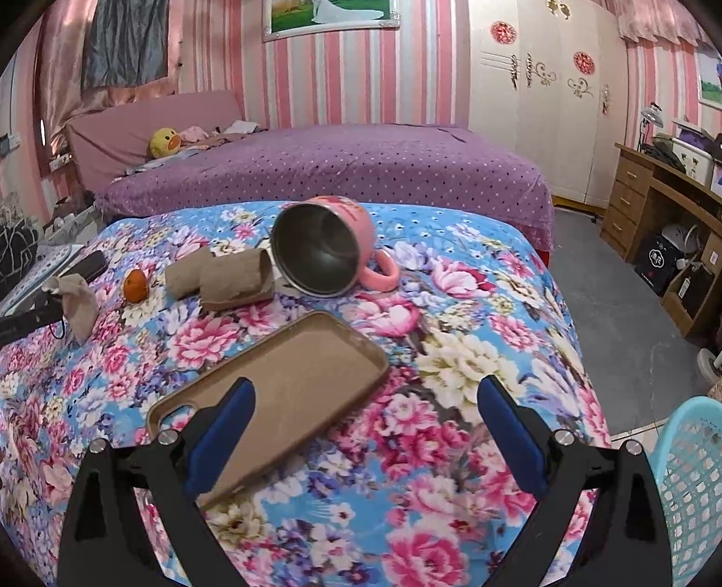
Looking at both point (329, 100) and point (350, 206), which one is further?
point (329, 100)

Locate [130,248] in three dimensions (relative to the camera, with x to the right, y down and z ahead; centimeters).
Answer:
(-34.3, -6.7, 32.0)

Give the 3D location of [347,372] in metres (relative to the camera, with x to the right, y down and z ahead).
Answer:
(-0.008, 0.047, 0.165)

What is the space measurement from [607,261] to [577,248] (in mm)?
220

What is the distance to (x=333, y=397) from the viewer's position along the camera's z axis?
0.15m

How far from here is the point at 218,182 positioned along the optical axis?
89.1 centimetres

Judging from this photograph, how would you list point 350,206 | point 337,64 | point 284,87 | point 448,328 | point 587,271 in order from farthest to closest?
point 284,87 → point 337,64 → point 587,271 → point 350,206 → point 448,328

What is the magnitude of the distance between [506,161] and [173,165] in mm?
1529

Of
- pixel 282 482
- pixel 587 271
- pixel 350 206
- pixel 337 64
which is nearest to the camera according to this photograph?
pixel 282 482

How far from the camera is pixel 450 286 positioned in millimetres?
224

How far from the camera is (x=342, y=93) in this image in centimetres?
225.2

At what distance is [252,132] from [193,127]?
2.353 feet

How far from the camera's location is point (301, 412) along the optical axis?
144 mm

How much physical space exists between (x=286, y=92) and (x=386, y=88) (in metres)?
0.99

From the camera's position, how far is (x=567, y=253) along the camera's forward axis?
1.31m

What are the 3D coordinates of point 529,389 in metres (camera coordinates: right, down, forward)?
(0.100, 0.057, 0.142)

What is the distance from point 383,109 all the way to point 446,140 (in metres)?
1.57

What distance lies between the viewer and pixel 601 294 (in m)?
1.01

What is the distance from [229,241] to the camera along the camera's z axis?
0.31 meters

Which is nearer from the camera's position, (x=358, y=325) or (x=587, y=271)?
(x=358, y=325)

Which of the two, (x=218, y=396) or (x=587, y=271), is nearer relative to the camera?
(x=218, y=396)

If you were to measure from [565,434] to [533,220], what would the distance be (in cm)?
93.3

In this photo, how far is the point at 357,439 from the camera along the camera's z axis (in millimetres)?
138
